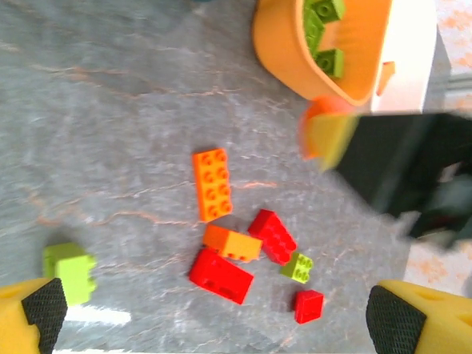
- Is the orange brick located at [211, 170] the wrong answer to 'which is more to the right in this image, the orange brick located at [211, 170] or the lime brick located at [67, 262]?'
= no
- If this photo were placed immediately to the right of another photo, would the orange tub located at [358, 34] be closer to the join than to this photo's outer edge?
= no
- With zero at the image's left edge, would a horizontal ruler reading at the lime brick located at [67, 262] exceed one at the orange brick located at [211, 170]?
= no
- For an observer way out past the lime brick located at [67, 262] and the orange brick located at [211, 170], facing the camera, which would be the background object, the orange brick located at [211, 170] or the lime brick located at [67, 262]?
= the lime brick
